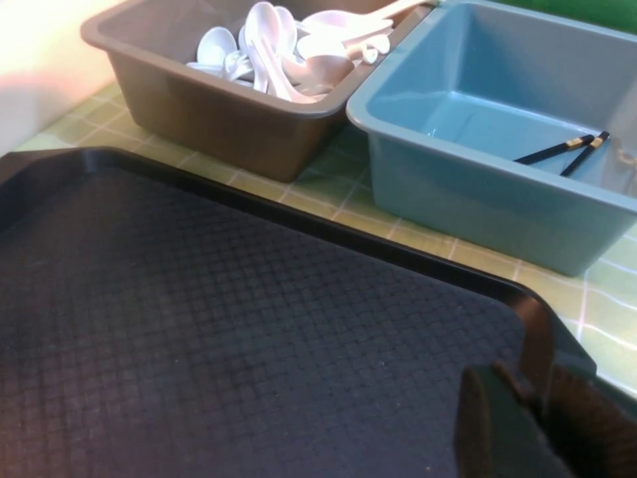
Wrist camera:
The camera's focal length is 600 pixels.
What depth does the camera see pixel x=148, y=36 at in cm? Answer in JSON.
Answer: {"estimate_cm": 52.4}
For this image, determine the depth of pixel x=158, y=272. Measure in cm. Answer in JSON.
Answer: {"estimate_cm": 39.5}
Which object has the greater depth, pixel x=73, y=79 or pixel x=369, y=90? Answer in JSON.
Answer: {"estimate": "pixel x=73, y=79"}
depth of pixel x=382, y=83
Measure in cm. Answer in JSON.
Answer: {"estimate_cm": 44.2}
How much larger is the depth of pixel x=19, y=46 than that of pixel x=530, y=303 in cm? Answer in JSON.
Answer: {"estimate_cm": 7.3}
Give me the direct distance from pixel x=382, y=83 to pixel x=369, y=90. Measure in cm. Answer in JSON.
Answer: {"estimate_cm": 1.6}
